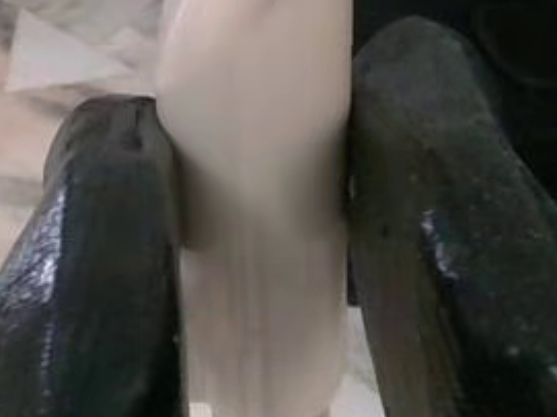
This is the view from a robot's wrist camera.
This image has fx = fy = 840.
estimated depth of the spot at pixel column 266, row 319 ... 3.9 inches
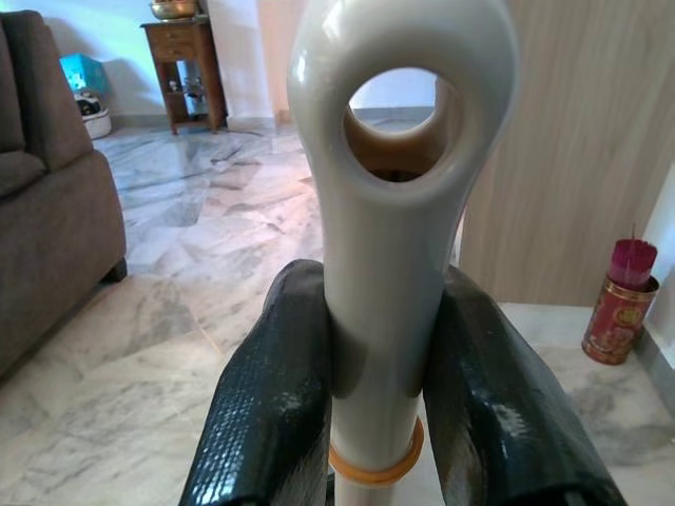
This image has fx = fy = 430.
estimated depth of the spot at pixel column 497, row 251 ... 47.2 inches
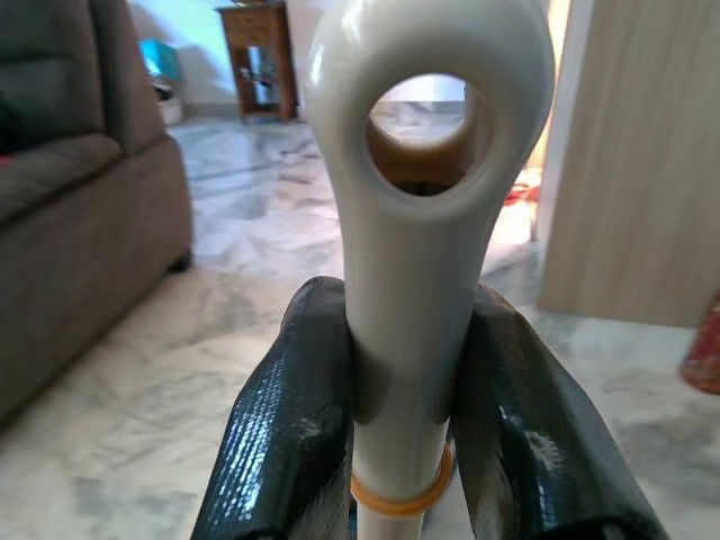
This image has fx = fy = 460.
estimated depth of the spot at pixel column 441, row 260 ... 2.5 inches
